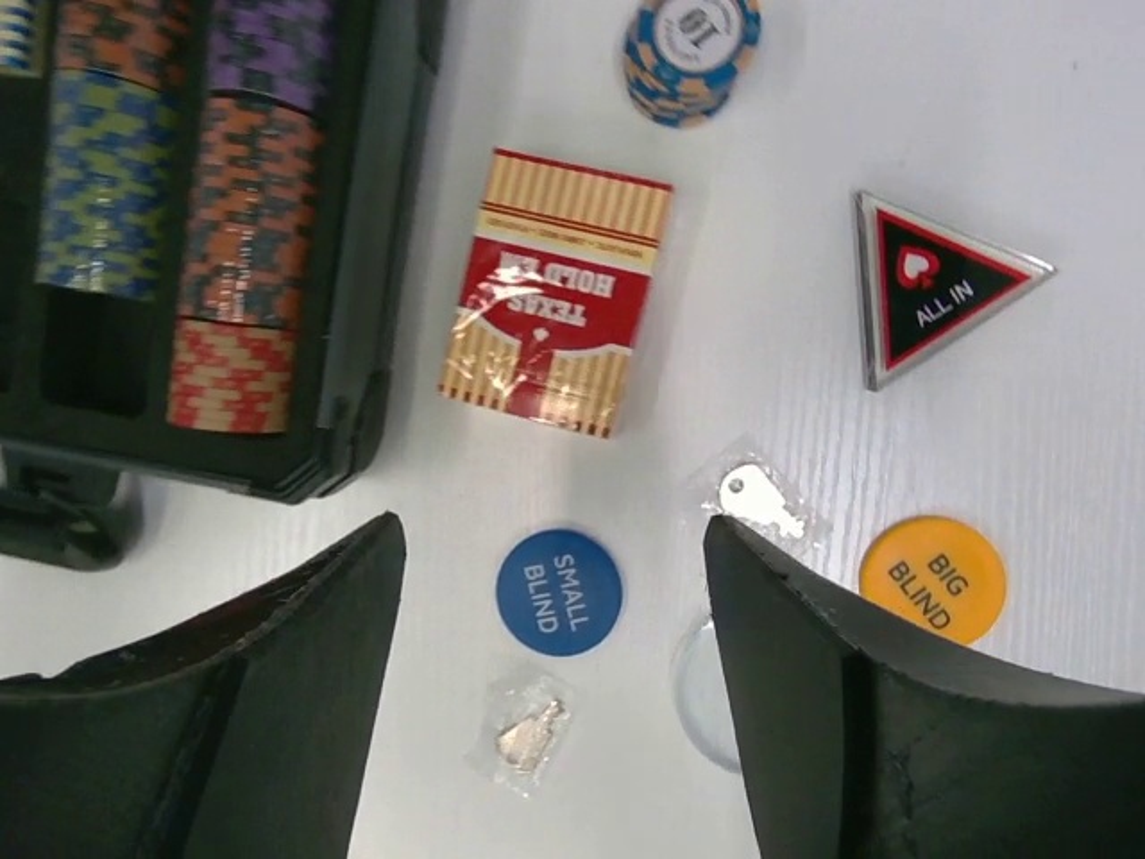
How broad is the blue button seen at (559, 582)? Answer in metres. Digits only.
0.048
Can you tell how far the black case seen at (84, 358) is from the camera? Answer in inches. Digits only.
9.6
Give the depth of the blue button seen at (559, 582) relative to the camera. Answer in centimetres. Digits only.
26.9
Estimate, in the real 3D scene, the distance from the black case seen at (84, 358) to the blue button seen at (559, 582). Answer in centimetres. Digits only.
18.8
